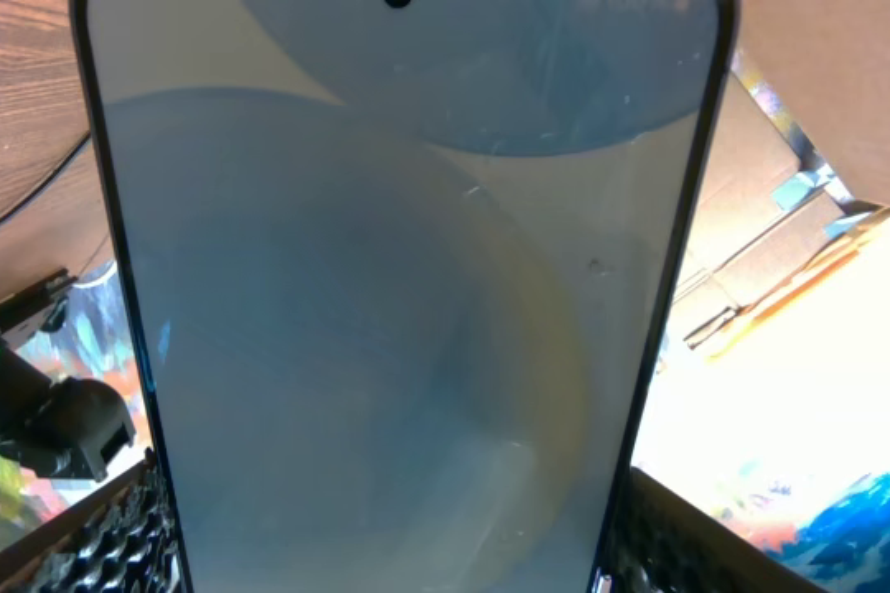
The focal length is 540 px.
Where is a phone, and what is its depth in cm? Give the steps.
Position in the image: (402, 170)
Edge pixels: (126, 296), (669, 296)
Size in the image = 669 − 126 = 543 px
Actual size ≈ 7.6 cm
Distance from the camera = focal length × actual size / size in the image = 540 × 7.6 / 543 = 7.6 cm
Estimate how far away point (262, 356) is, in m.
0.08
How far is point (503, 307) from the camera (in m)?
0.07
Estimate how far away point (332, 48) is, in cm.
6.4
